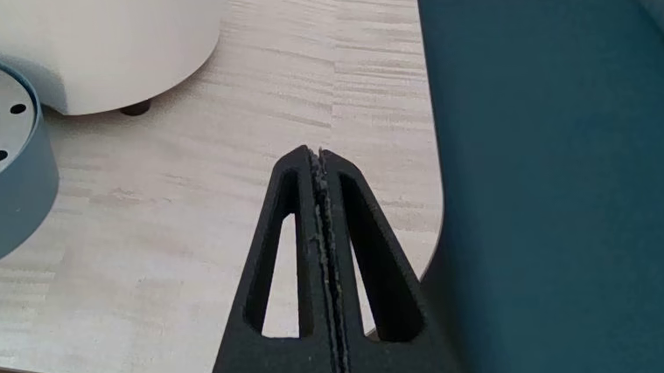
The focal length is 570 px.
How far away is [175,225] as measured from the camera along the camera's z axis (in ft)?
0.925

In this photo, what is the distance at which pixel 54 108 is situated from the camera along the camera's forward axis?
309 millimetres

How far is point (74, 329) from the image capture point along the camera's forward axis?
0.770ft

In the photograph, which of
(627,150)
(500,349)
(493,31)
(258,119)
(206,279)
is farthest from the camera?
(493,31)

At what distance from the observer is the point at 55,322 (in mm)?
235

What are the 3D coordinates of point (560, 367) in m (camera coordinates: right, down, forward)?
(0.214, 0.172, 0.557)

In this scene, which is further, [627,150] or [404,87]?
[627,150]

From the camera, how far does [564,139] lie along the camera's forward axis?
2.608 feet

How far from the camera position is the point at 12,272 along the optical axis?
25.0cm

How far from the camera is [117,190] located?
0.293 m

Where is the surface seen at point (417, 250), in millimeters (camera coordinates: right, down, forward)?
(42, 32, 292)

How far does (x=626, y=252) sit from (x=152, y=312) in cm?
58.8

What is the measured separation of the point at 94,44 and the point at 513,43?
799 millimetres

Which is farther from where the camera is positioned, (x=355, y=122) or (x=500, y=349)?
(x=500, y=349)

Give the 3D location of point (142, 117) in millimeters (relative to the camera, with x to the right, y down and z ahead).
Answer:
(-119, -43, 336)

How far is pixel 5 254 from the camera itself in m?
0.254

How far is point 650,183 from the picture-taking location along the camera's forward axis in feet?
2.481

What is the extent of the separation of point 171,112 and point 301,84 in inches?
3.54

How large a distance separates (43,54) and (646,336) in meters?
0.603

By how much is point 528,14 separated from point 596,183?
403mm

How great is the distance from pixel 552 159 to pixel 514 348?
0.980ft

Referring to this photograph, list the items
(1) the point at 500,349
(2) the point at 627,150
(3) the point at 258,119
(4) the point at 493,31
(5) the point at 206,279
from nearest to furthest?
(5) the point at 206,279, (3) the point at 258,119, (1) the point at 500,349, (2) the point at 627,150, (4) the point at 493,31

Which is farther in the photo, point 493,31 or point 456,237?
point 493,31
